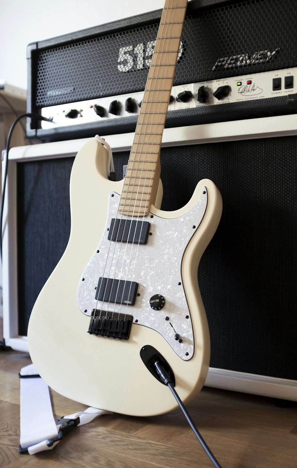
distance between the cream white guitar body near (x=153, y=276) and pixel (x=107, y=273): 92 mm
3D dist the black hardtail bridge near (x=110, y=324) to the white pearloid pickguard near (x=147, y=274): 109 mm
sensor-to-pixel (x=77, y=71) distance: 1341 mm
